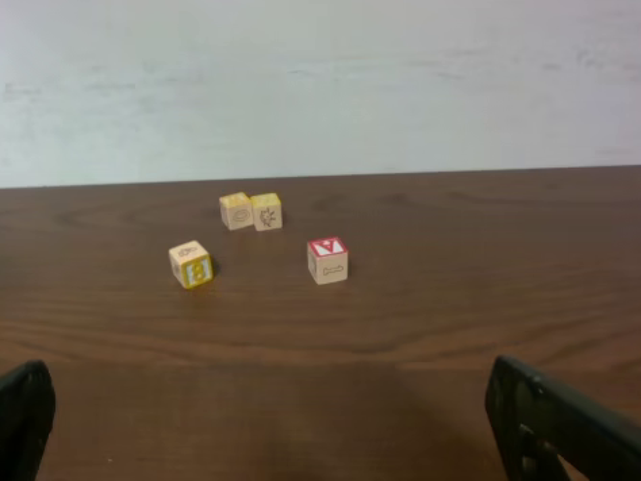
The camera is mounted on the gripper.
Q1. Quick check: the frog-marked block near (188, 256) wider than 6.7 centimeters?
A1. No

